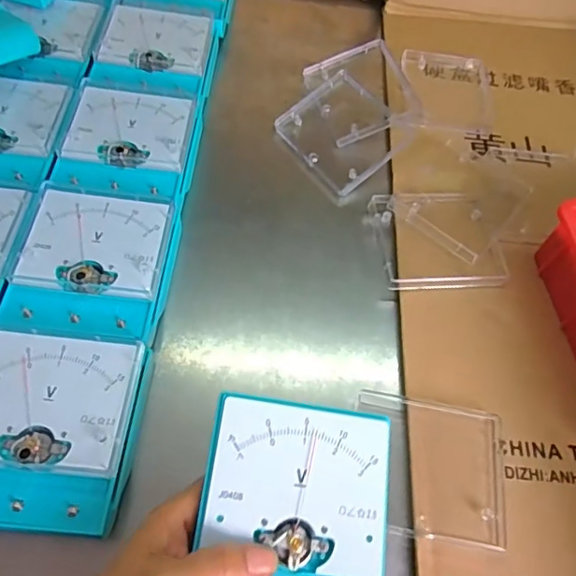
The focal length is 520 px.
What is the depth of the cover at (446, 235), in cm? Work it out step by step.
Edge pixels: (371, 198), (507, 279)
Real span ~ 12.7 cm
Span in the image = sqrt((507 - 371)**2 + (279 - 198)**2) = 158 px
Depth = focal length * real span / span in the image = 520 * 12.7 / 158 = 41.8 cm
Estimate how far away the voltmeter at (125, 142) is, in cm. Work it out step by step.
Edge pixels: (65, 135), (197, 154)
Real span ~ 11.2 cm
Span in the image = sqrt((197 - 65)**2 + (154 - 135)**2) = 133 px
Depth = focal length * real span / span in the image = 520 * 11.2 / 133 = 43.8 cm
